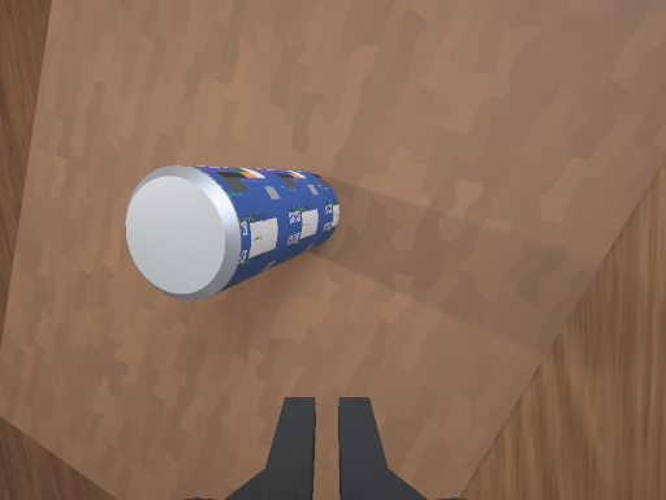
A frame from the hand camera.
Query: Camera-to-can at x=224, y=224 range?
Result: 14.3 cm
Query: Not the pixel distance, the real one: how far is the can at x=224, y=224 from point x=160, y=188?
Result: 2.9 cm
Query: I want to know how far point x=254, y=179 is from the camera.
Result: 17.5 cm
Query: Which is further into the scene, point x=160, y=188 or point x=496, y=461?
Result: Point x=496, y=461
